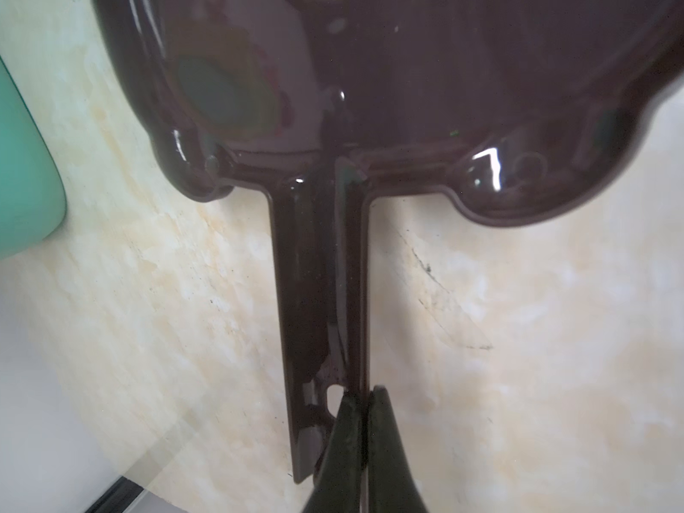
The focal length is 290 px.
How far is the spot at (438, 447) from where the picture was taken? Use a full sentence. The image puts the spot at (438, 447) at a depth of 5.5 in.
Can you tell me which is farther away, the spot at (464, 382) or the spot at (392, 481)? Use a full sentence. Given the spot at (464, 382) and the spot at (392, 481), the farther one from the lens is the spot at (464, 382).
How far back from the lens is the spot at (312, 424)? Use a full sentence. The estimated depth of the spot at (312, 424) from the camera is 4.1 in.
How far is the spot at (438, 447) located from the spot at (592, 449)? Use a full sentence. The Euclidean distance from the spot at (438, 447) to the spot at (592, 449) measures 2.4 in.
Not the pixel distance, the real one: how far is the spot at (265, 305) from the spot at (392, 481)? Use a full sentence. From the spot at (265, 305) to the spot at (392, 481) it is 4.4 in.
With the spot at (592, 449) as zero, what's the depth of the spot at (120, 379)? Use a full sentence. The difference in camera distance, the spot at (120, 379) minus the spot at (592, 449), is 7.9 in.
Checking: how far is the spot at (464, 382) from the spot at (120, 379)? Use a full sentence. Taking depth into account, the spot at (464, 382) and the spot at (120, 379) are 13.1 in apart.
